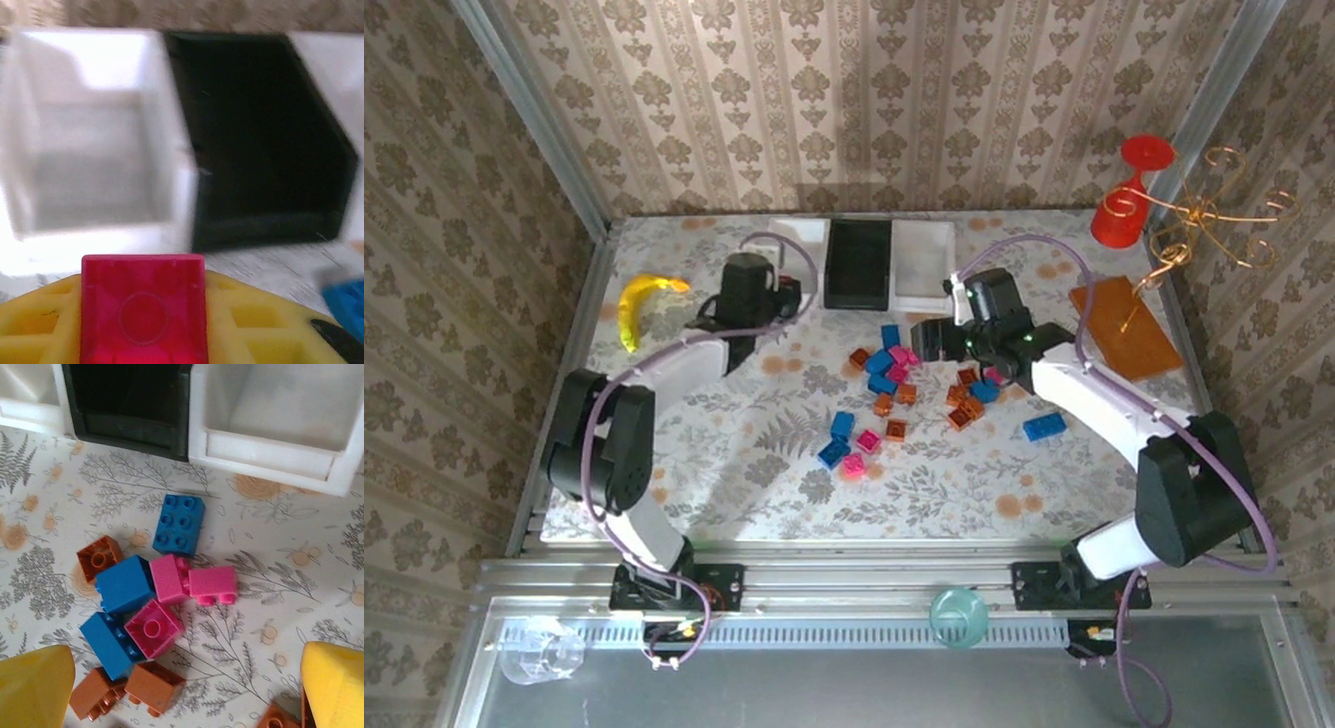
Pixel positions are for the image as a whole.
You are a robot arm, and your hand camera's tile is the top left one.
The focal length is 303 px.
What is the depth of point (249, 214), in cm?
21.1
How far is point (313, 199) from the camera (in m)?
0.236
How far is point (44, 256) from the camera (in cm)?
19.1
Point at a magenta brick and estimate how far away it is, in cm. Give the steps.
Location: (143, 309)
Edges: (80, 309), (206, 309)
Apparent size = 206 − 80 = 126 px
True size ≈ 2.9 cm
Depth = focal length × true size / apparent size = 303 × 2.9 / 126 = 7.0 cm
